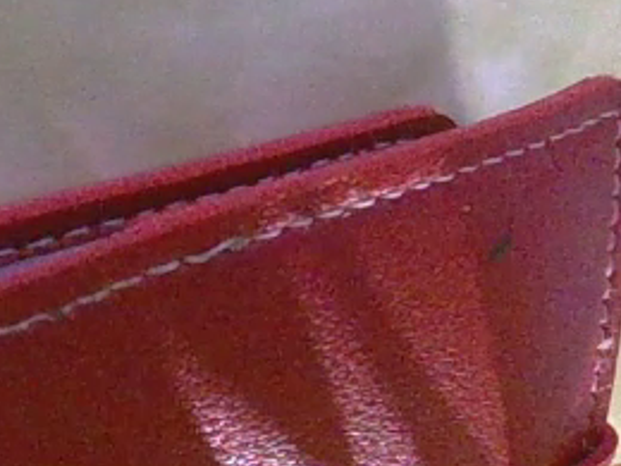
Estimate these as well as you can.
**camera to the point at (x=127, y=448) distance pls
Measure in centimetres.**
Estimated at 6.9 centimetres.

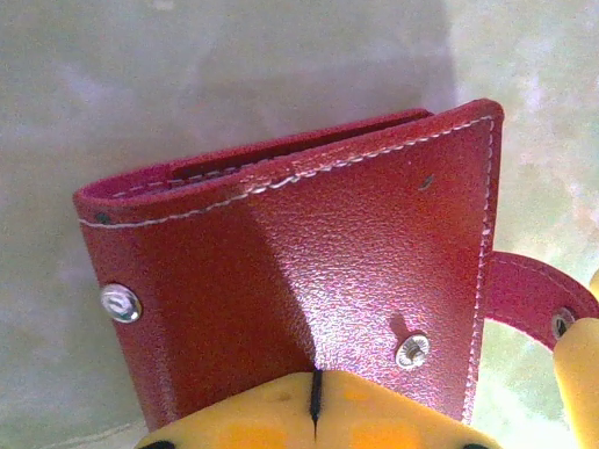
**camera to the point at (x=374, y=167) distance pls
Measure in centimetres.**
Estimated at 7.7 centimetres.

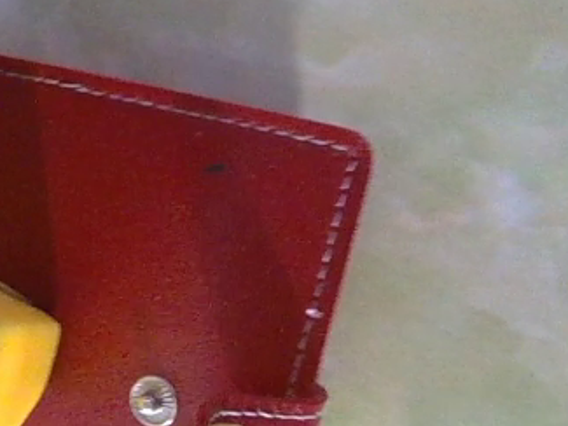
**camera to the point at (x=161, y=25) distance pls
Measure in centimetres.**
Estimated at 12.6 centimetres.

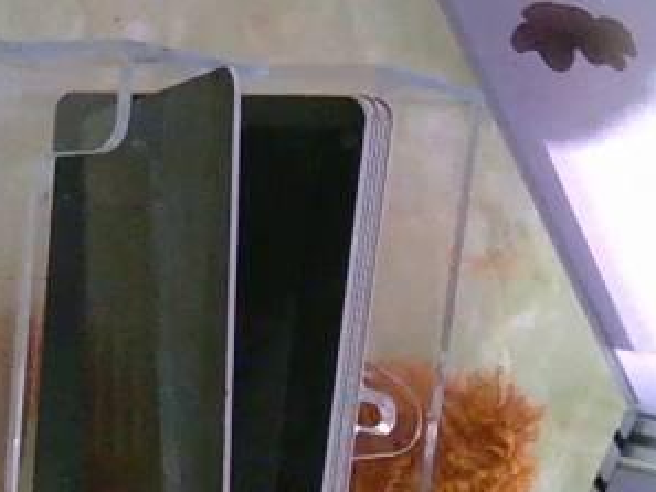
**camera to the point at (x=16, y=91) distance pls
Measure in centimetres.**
Estimated at 17.8 centimetres.

